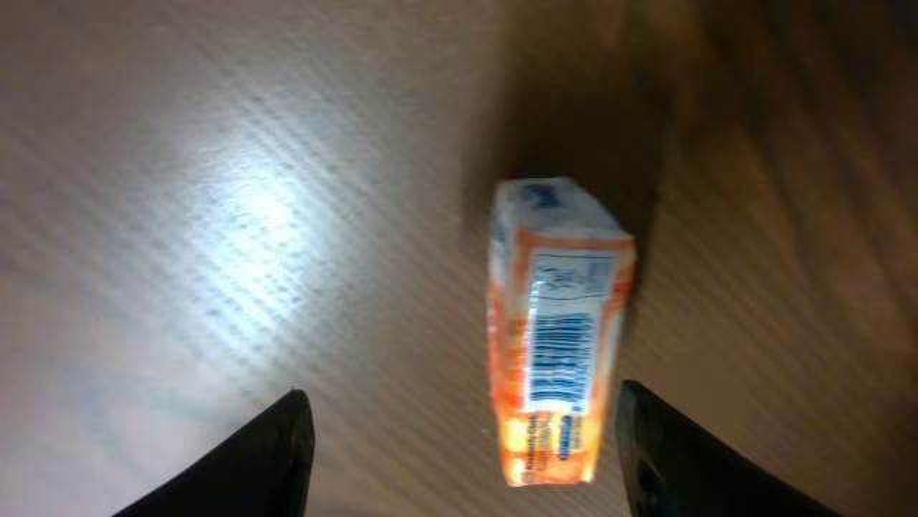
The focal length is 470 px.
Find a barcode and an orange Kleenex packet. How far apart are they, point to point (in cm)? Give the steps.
Barcode: at (562, 331), depth ~ 10.7 cm
Orange Kleenex packet: at (562, 249), depth ~ 10.0 cm
Gap in the image plane ~ 1.9 cm
Depth gap = 10.7 - 10.0 = 0.7 cm
Straight-line distance = sqrt(gap in the image plane**2 + depth gap**2) = sqrt(1.9**2 + 0.7**2) = 2.0 cm
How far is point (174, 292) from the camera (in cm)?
16.4
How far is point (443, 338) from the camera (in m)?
0.170
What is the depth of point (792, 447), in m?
0.188
